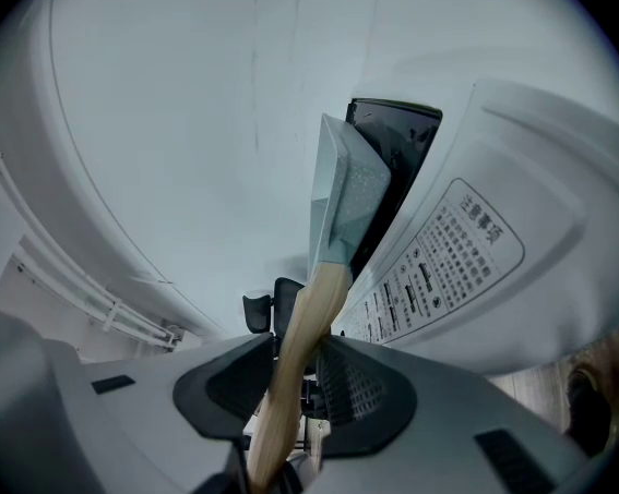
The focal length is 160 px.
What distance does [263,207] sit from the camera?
0.70m

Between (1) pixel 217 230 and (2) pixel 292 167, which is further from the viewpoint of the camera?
(1) pixel 217 230

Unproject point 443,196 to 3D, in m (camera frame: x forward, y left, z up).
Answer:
(0.066, -0.064, 0.024)

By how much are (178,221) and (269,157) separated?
2.088 feet

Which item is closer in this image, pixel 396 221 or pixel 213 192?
pixel 396 221

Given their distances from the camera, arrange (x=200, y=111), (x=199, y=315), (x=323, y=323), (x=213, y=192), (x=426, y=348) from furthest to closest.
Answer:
(x=199, y=315) → (x=213, y=192) → (x=200, y=111) → (x=323, y=323) → (x=426, y=348)

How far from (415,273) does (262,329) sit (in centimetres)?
115.7

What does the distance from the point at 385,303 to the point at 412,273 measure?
3.3cm

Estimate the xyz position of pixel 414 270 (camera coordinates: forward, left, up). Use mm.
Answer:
(84, -58, -13)

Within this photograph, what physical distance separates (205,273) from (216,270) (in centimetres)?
12.2

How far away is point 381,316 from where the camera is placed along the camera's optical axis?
0.11 metres

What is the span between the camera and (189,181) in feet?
1.91

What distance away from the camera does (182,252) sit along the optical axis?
947 millimetres

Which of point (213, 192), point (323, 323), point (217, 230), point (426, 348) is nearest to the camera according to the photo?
point (426, 348)

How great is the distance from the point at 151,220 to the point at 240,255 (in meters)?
0.60

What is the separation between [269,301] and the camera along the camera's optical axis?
96.2cm

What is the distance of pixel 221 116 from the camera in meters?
0.41

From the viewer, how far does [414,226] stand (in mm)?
88

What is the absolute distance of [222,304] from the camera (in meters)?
1.61

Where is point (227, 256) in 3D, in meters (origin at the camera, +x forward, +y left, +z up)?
(0.972, 0.519, -0.061)

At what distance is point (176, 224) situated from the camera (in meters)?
0.76

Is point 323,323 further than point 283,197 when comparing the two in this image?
No

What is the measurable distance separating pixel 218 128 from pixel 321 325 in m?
0.65
